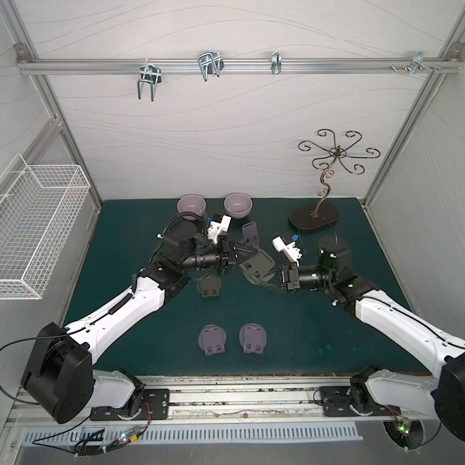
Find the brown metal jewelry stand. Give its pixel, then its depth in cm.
(313, 217), 116.8 cm
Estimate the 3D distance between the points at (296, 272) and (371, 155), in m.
0.53
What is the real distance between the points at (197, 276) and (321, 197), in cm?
66.1
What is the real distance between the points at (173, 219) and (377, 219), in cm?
101.1
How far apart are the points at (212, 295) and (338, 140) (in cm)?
68.8
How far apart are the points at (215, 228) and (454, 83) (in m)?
0.82
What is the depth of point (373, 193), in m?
1.21
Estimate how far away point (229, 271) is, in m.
0.69
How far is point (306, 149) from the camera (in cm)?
95.9
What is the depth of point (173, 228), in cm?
59.7
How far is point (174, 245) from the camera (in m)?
0.57
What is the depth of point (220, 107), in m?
0.95
